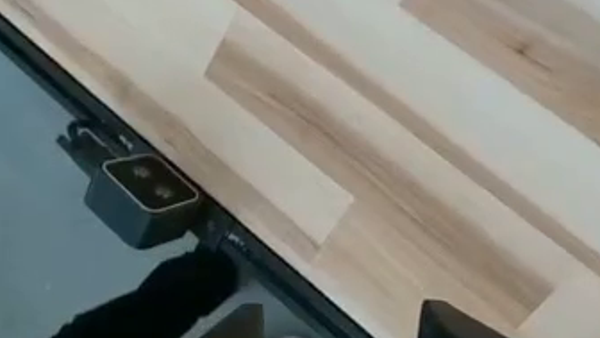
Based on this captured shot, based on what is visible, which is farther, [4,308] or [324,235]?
[4,308]

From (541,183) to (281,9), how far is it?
15.9 centimetres

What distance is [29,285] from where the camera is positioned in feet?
6.114

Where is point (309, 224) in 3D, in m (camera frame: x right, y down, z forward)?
(0.005, 0.032, 0.326)

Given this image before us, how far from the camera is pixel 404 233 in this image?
0.303 meters

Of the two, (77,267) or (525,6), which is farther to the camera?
(77,267)

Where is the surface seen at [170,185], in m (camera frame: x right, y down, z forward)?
(-0.075, 0.010, 0.334)

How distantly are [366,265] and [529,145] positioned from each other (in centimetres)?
10.3

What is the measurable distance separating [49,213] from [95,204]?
1615 millimetres

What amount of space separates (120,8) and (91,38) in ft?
0.099

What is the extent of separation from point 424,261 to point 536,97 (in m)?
0.096

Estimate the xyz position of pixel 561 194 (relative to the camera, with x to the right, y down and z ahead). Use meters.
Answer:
(0.120, 0.012, 0.268)

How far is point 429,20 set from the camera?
0.286 meters

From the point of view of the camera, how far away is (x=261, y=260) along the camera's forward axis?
341mm

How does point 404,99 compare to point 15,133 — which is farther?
point 15,133

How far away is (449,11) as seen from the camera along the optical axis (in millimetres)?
281

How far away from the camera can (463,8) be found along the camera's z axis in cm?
27.8

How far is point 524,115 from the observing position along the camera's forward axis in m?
0.272

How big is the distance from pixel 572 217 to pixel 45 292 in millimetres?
1875

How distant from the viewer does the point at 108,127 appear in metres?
0.373

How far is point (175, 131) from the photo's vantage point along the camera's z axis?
14.04 inches
